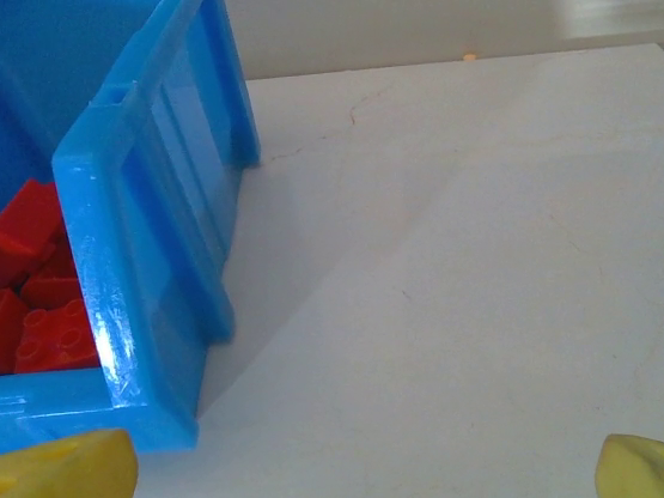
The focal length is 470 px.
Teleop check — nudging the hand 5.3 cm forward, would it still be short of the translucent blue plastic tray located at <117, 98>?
yes

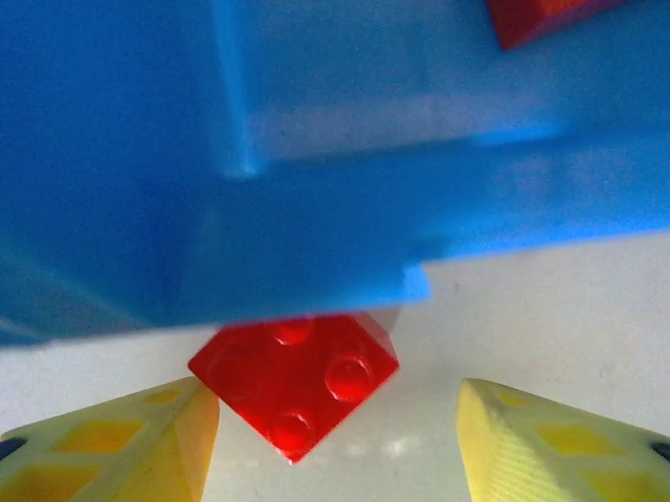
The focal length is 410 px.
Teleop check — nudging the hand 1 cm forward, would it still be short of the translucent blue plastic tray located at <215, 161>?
yes

